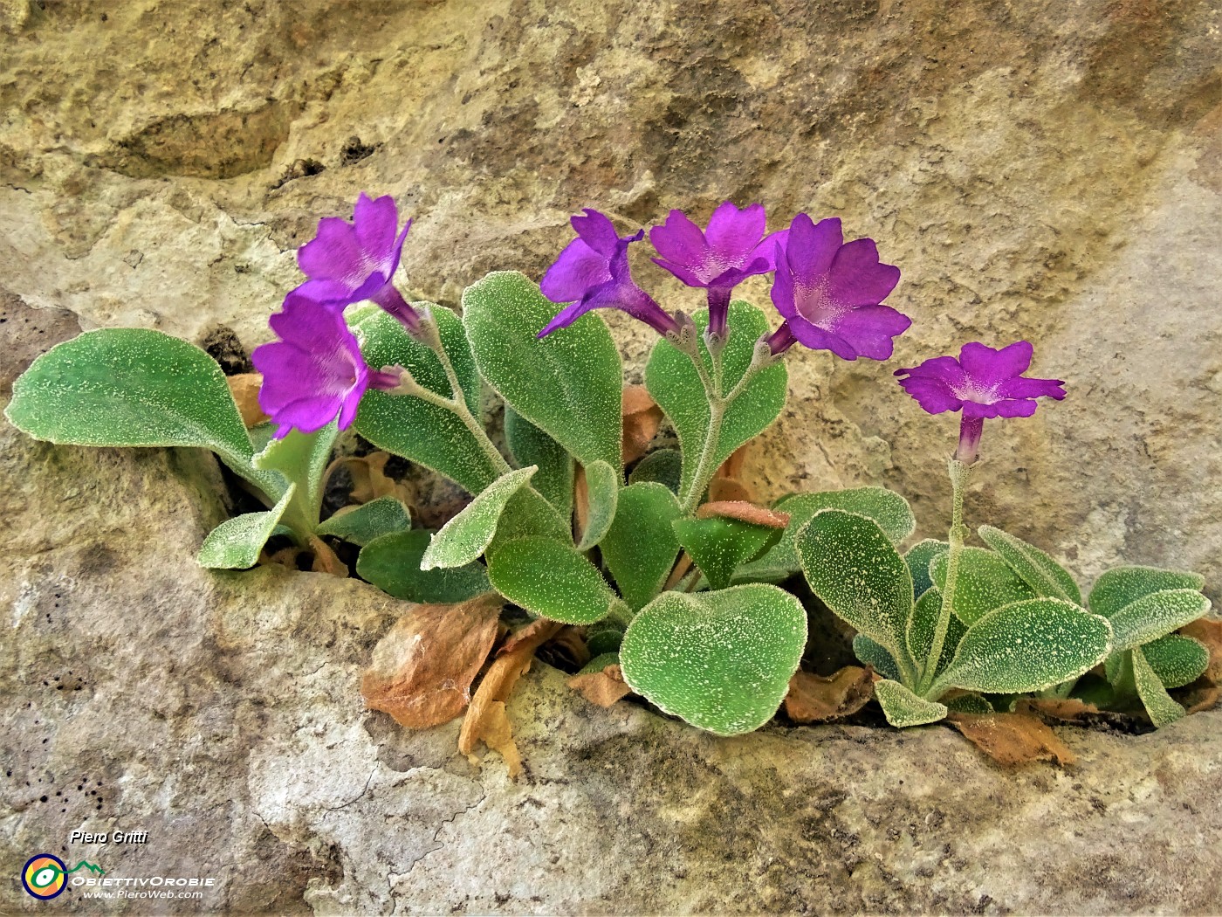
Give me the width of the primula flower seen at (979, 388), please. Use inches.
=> Just about 0.8 in.
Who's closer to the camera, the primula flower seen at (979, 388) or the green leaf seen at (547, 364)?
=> It looks like the primula flower is nearer.
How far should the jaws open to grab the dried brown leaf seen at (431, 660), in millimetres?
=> 15 mm wide.
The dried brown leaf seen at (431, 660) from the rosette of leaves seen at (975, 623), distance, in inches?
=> Best guess: 3.1 in.
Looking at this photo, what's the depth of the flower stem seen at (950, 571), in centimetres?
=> That's 17.9 cm.
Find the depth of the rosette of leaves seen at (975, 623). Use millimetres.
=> 184 mm, roughly.
